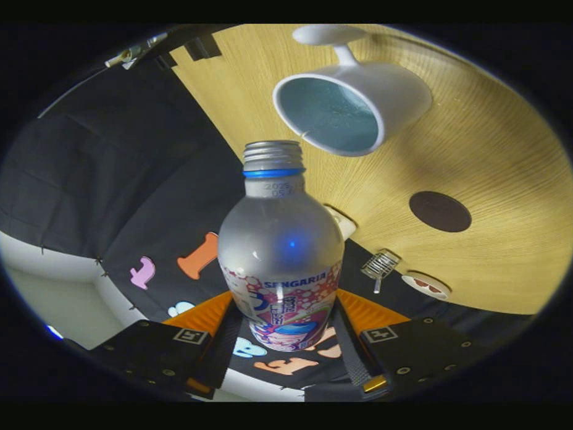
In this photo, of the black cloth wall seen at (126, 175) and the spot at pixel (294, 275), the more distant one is the black cloth wall seen at (126, 175).
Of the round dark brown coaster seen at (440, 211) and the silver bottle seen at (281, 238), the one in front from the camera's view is the silver bottle.
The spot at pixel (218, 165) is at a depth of 682 mm.
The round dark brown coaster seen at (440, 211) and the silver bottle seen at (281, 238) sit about 196 mm from each other.
